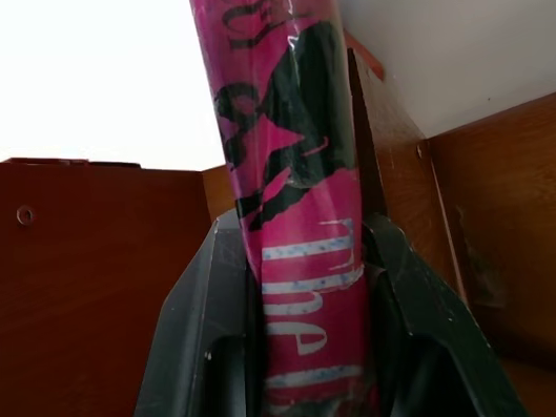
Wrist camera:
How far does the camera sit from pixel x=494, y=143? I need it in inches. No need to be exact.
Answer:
12in
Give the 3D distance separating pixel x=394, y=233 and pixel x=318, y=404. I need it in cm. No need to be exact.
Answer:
3cm
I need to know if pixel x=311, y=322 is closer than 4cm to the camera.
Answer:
no
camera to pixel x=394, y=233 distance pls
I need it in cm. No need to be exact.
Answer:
8cm
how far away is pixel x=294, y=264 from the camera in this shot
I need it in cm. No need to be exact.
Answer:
6cm
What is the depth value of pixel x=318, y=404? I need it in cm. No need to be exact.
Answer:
6cm
